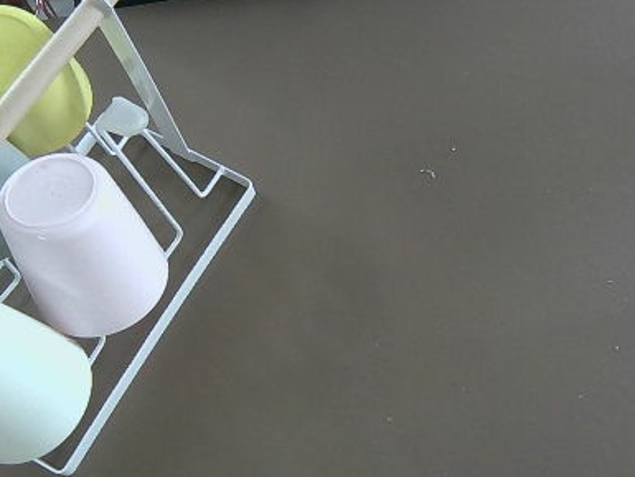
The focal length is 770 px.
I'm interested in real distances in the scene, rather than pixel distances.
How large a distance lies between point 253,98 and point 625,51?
0.947 feet

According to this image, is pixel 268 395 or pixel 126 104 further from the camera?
pixel 268 395

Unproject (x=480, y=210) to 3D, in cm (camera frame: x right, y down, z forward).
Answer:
(11.6, -2.0, 53.7)

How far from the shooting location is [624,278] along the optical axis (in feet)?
1.666

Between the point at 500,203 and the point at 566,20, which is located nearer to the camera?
the point at 500,203

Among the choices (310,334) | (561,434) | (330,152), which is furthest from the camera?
(330,152)

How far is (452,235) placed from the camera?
0.531 metres

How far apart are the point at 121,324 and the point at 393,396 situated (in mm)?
177

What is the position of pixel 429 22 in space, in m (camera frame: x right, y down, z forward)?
(0.089, -0.171, 0.604)

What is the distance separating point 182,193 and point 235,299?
0.091 metres

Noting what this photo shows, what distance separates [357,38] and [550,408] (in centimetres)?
31.5

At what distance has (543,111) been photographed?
56.4 cm

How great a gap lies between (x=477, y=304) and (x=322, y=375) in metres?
0.114

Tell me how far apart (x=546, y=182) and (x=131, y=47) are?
0.294 m

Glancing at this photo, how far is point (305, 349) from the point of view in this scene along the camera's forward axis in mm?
509

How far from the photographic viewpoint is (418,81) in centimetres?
58.3

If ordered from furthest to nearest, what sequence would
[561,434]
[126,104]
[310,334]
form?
[310,334] → [561,434] → [126,104]

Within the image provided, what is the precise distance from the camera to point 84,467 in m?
0.492

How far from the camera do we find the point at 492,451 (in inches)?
18.58

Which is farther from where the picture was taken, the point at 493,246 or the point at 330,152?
the point at 330,152

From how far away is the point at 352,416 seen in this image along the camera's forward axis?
48.9 centimetres

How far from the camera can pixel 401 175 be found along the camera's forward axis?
0.553 metres

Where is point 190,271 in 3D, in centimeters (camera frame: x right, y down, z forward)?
(-8.7, 2.3, 53.7)
